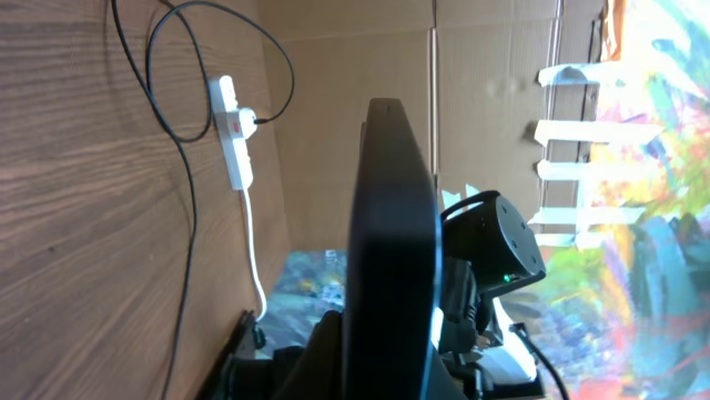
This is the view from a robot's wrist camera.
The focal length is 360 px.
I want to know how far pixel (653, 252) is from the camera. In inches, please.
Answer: About 43 inches
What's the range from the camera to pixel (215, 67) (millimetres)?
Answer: About 649 millimetres
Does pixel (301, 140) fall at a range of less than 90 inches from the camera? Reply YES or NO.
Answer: YES
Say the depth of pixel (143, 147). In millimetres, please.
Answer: About 435 millimetres
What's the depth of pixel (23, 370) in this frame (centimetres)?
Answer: About 28 centimetres
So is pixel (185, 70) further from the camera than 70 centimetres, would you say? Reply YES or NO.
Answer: NO
